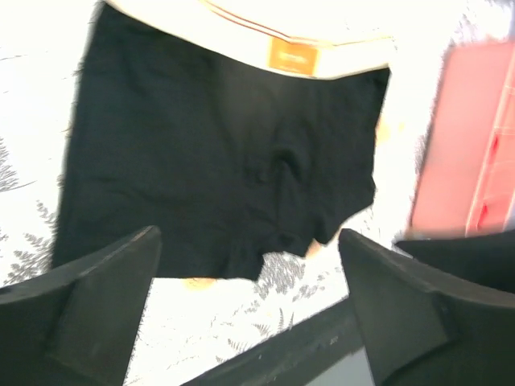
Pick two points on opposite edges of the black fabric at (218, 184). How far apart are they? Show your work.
Physical size ≈ 17.9 cm
Endpoints: (206, 276), (236, 61)
Apparent size = sqrt((236 - 206)^2 + (276 - 61)^2) = 217 px
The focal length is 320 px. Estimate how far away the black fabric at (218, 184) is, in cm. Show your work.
Depth = focal length * physical size / apparent size = 320 * 17.9 / 217 = 26.4 cm
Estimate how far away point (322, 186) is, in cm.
33.8
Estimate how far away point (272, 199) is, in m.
0.296
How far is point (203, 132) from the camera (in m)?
0.235
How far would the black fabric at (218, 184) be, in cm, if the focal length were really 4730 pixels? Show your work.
Depth = focal length * physical size / apparent size = 4730 * 17.9 / 217 = 390.2 cm
